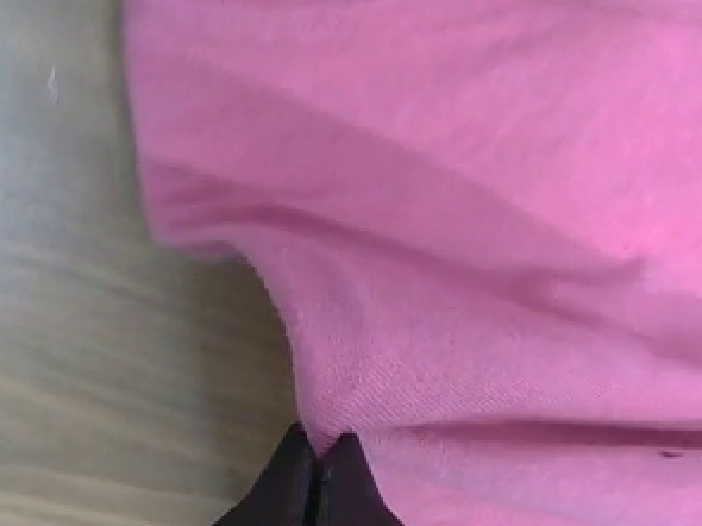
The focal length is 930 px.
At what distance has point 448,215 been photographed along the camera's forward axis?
192 millimetres

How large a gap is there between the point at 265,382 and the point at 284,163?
5.1cm

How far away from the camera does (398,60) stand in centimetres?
18.2

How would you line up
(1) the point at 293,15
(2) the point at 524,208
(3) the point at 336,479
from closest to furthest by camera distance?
(3) the point at 336,479 < (1) the point at 293,15 < (2) the point at 524,208

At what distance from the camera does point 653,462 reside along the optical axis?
21.2 centimetres

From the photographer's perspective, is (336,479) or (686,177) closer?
(336,479)

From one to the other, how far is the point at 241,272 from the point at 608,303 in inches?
3.15

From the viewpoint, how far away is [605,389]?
200 mm

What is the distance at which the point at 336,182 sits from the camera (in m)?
0.19

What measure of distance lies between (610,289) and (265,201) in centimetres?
7.8

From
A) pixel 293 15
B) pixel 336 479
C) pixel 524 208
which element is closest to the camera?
pixel 336 479

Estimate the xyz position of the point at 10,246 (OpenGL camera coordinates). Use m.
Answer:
(-0.067, 0.003, -0.184)

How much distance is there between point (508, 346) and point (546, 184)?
0.113 feet

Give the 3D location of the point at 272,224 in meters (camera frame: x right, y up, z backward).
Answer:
(-0.016, 0.007, -0.188)

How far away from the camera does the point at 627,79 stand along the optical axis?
190mm

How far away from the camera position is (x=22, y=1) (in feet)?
0.56

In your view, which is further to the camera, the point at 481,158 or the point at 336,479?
the point at 481,158

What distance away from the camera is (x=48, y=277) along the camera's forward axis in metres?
0.19

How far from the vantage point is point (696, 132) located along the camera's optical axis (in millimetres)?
197

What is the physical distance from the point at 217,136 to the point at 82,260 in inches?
1.49

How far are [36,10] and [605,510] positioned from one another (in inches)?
6.30

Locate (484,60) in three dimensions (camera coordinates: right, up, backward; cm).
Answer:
(2.6, 3.9, -18.5)
